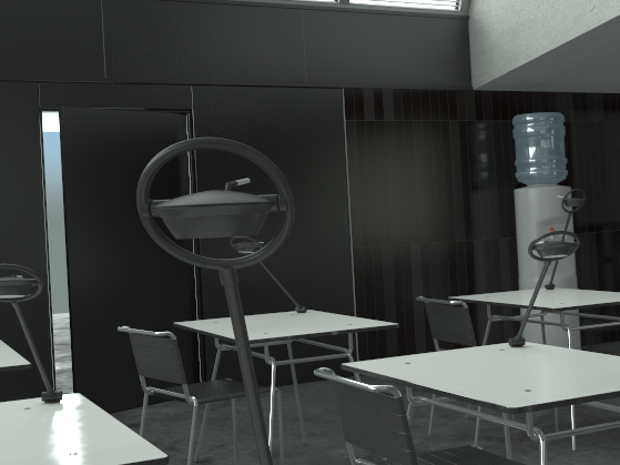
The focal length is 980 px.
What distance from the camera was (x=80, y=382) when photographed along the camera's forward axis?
18.9 ft

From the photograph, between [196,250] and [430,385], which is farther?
[196,250]

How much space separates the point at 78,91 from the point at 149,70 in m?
0.46

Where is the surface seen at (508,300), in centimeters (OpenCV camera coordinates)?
(99, 34, 485)

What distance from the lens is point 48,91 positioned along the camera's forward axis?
592 centimetres

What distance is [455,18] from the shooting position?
712 cm

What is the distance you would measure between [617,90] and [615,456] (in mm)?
4126

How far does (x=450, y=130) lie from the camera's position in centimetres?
708

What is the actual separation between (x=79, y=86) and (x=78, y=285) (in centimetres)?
121

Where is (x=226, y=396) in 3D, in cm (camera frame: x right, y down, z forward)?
(-33, 66, 401)

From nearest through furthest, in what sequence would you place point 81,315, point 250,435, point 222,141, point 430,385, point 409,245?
1. point 222,141
2. point 430,385
3. point 250,435
4. point 81,315
5. point 409,245

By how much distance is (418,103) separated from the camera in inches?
274

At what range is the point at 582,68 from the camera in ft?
22.6

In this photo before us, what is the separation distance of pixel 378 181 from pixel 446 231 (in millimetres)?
655

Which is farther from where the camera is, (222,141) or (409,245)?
(409,245)

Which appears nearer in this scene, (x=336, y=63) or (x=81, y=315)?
(x=81, y=315)

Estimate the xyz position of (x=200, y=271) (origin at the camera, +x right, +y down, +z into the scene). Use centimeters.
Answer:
(-70, 25, 632)

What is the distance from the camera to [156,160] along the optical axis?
918 mm

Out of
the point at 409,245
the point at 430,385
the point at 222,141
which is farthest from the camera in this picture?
the point at 409,245

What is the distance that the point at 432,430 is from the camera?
4.88 metres

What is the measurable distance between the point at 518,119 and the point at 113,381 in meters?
3.33

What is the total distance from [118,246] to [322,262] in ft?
4.65

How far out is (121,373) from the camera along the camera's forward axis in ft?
19.6
